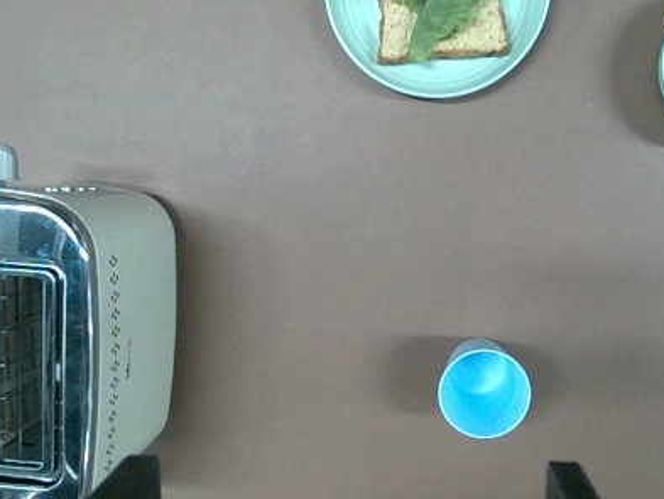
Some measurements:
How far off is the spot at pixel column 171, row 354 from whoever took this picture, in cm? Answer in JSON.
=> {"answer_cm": 62.9}
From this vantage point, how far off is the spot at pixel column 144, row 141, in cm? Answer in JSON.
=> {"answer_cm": 63.9}
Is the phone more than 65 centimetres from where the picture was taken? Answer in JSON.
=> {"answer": null}
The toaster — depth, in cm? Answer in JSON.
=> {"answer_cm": 52.0}
